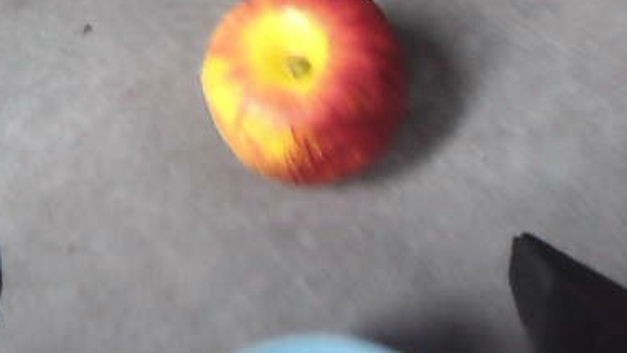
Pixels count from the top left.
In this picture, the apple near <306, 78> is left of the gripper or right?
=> Pretty sure it's right.
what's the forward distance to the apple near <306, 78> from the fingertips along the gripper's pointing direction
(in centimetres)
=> 13 cm.
